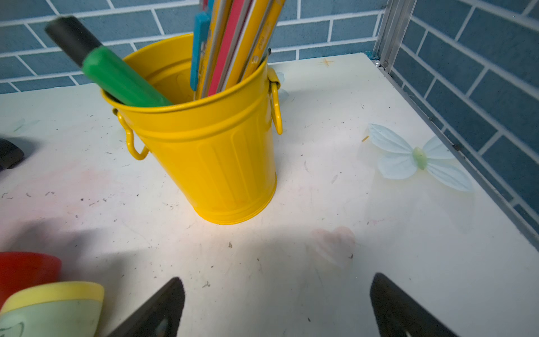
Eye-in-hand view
fingers to the yellow pencil cup at <208, 138> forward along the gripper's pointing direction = 3.8cm
gripper lateral delta to the yellow pencil cup at <208, 138> = 3.5cm to the left
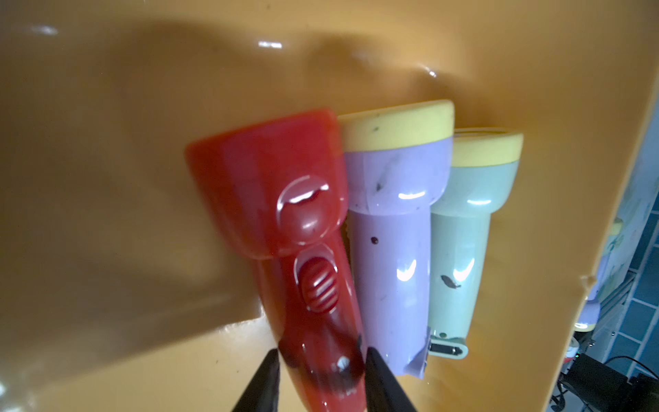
gripper lateral delta to the red flashlight at <268, 170> = 1.3cm to the left
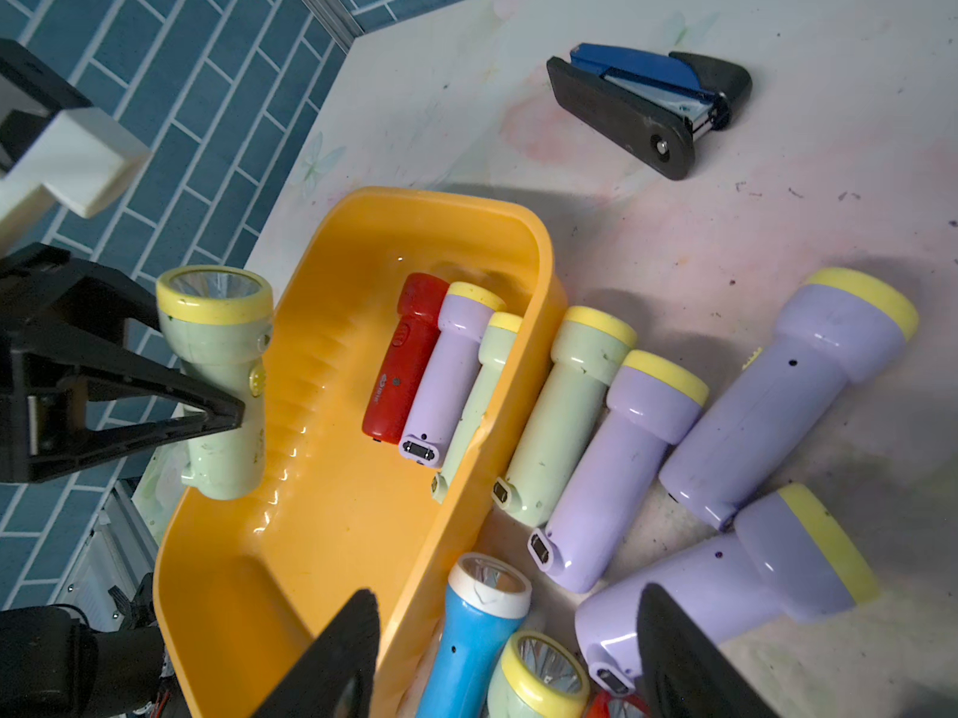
gripper lateral delta to the lilac flashlight at <656, 397> = 7.8cm to the right
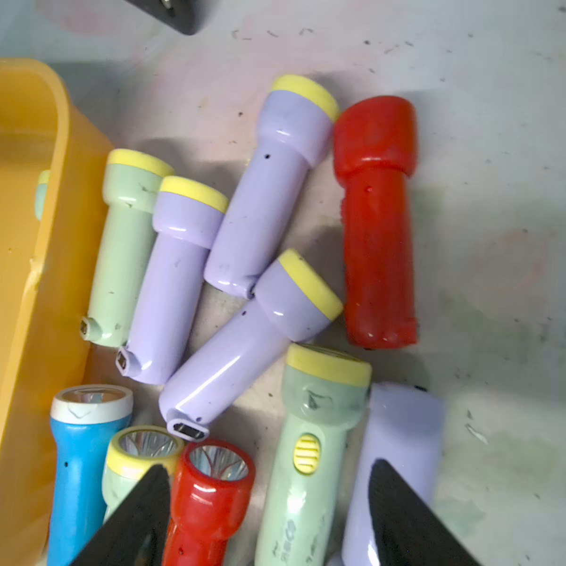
gripper lateral delta to the red flashlight at <374, 148> = 5.8cm to the right
